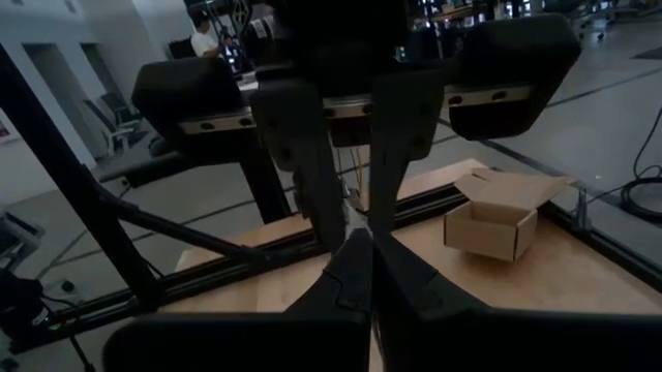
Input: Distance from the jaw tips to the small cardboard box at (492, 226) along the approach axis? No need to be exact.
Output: It's 32 centimeters.
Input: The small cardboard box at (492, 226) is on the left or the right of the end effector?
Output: Should be right.
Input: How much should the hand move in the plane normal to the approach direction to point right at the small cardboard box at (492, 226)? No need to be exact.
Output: Move the gripper 21 centimeters to the right and 16 centimeters down.
